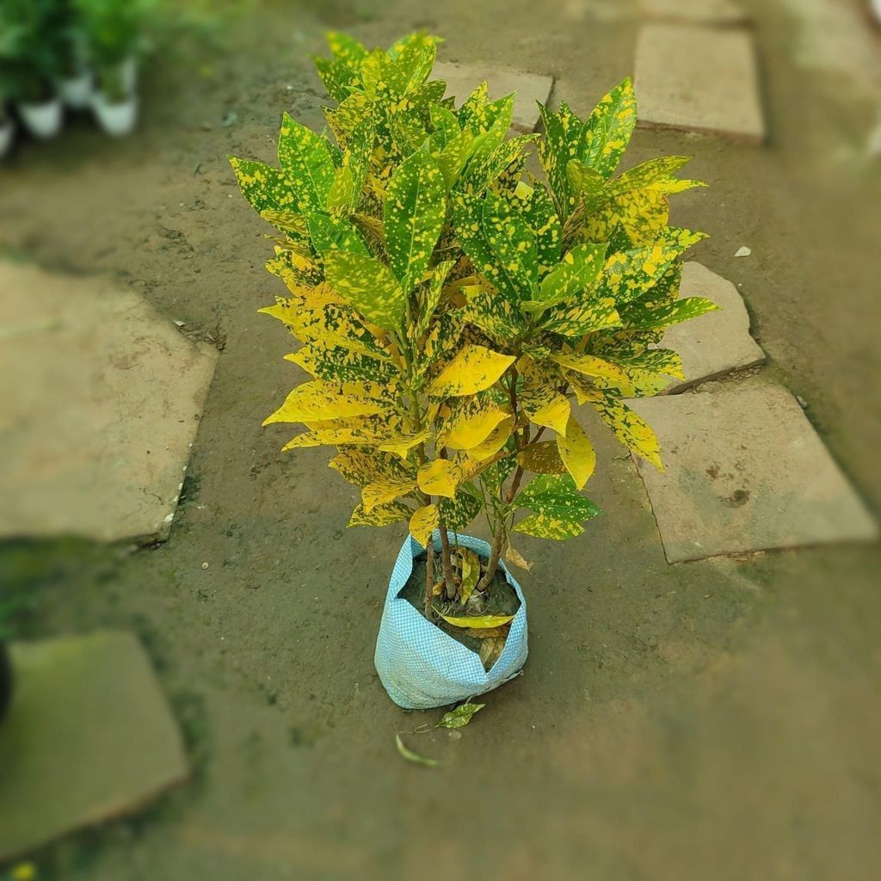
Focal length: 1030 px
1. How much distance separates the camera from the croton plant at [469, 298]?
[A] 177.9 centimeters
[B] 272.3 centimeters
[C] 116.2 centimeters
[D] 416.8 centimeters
C
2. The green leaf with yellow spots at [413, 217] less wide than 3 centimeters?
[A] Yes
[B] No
B
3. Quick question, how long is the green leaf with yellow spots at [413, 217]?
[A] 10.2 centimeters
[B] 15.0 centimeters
B
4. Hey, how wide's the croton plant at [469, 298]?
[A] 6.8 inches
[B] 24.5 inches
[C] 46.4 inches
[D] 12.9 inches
B
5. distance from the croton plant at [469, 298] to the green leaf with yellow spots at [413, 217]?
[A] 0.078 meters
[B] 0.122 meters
B
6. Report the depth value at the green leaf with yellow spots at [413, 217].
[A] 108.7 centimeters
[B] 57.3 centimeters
A
